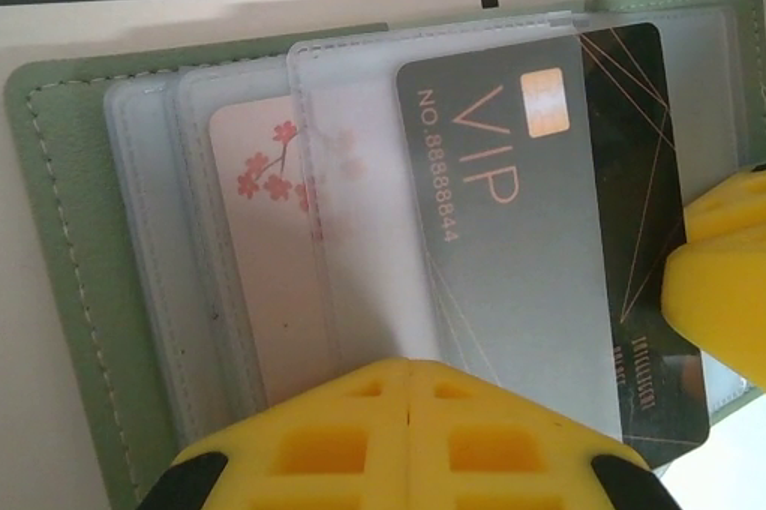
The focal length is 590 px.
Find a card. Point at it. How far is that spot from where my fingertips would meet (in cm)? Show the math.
Where the fingertips would meet: at (409, 390), depth ~ 9.4 cm
Card: at (255, 134), depth ~ 8.4 cm
Ahead = object depth - fingertip depth = 8.4 - 9.4 = -1.0 cm
Right of the fingertips ~ -2.2 cm
Down from the fingertips ~ -4.0 cm
Straight-line distance = sqrt(ahead**2 + right**2 + down**2) = sqrt((-1.0)**2 + (-2.2)**2 + (-4.0)**2) = 4.7 cm
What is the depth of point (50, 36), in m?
0.083
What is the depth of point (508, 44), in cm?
10.0
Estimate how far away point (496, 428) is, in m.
0.071
